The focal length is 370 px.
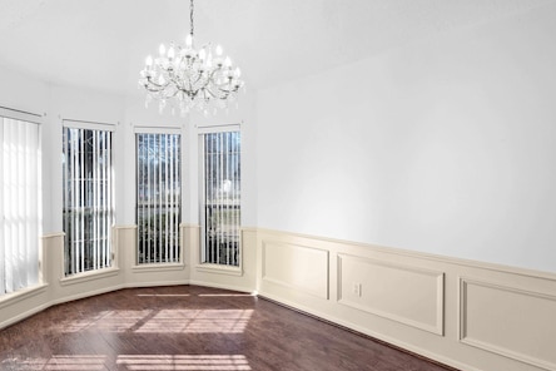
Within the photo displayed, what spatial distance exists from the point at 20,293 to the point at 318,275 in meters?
3.45

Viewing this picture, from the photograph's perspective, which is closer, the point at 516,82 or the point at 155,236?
the point at 516,82

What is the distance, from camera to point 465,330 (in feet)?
10.7

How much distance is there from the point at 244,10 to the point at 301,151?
1.73 m

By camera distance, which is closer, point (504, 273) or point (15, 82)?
point (504, 273)

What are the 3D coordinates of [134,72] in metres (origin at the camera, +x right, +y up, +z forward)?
(-1.82, 1.42, 4.59)

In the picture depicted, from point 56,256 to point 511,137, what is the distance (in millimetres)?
4969

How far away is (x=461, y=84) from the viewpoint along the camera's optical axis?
3.40m

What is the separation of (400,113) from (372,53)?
70 centimetres

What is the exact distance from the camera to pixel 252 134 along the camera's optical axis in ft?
17.3

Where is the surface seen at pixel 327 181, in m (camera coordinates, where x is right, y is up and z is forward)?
(0.55, 0.04, 4.41)

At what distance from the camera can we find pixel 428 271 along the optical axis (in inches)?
139

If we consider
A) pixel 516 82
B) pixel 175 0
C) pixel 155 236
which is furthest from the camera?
pixel 155 236

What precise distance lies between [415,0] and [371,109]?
1088 millimetres

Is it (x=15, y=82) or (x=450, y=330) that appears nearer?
(x=450, y=330)

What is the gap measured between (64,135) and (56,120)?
210mm

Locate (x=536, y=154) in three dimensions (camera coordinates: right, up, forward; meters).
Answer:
(1.88, 0.21, 2.99)

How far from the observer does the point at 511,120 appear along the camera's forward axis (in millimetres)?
3113

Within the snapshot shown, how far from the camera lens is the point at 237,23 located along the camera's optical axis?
3.90 meters

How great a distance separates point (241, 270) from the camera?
17.5 feet

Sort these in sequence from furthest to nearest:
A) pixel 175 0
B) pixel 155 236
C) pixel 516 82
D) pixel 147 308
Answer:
1. pixel 155 236
2. pixel 147 308
3. pixel 175 0
4. pixel 516 82

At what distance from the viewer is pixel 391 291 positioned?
3781mm

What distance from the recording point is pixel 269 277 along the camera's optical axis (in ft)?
16.6
